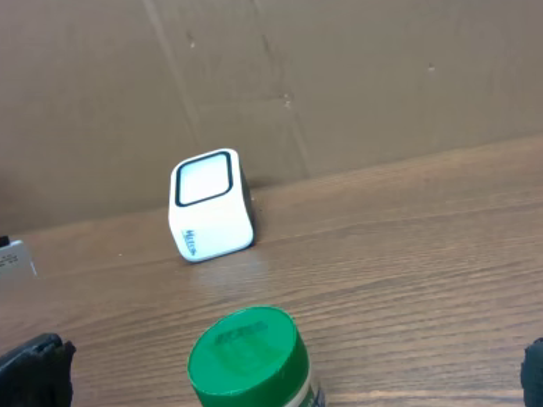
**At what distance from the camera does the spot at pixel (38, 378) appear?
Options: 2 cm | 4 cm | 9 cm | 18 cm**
9 cm

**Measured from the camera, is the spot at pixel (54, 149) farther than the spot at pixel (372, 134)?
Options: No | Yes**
Yes

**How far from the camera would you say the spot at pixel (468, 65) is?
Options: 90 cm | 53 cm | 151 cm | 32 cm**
53 cm

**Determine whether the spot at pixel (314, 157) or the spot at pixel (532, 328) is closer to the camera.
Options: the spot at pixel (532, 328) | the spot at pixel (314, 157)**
the spot at pixel (532, 328)

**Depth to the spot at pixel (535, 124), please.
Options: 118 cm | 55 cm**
55 cm

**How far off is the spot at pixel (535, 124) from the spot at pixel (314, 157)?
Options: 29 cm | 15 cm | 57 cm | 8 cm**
29 cm

